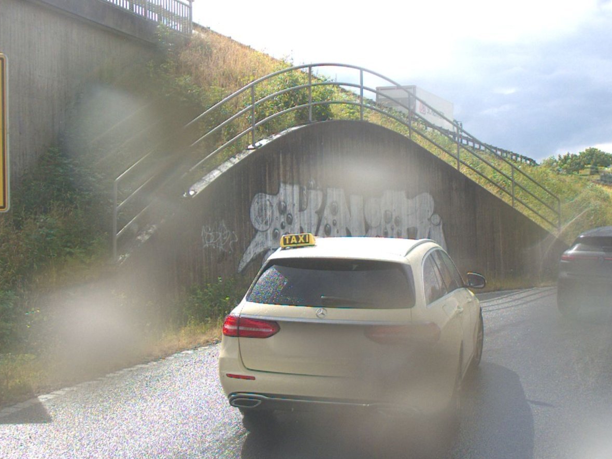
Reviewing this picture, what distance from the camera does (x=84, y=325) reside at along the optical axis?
12.1m

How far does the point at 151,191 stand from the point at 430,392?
10191mm

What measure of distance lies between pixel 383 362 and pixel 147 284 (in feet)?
27.4

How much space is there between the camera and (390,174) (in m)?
19.7

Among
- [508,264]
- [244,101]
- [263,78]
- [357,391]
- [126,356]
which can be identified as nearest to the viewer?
[357,391]

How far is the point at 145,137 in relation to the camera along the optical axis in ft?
56.6

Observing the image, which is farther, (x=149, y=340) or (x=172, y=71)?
(x=172, y=71)

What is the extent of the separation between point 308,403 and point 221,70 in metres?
15.8

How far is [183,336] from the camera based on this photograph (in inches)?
459

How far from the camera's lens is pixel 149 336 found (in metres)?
12.2

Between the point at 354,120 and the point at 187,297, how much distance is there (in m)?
7.51

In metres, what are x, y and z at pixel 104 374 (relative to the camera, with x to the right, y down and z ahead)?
(-2.19, 1.51, 9.12)

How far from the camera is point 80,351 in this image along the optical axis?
34.5 feet

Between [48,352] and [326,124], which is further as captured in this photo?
[326,124]

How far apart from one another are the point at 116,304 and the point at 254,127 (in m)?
5.10

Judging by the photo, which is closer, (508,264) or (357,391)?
(357,391)

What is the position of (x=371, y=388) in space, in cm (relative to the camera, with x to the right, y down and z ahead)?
(45, 104, 573)

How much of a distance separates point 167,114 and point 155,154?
3867mm

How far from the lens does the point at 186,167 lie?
53.6 feet

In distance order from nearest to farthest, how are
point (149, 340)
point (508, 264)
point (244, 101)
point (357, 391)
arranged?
1. point (357, 391)
2. point (149, 340)
3. point (244, 101)
4. point (508, 264)

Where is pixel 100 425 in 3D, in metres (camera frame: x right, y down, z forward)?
(-1.70, 1.55, 6.93)

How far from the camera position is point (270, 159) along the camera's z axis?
16.6 meters

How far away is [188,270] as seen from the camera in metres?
14.4
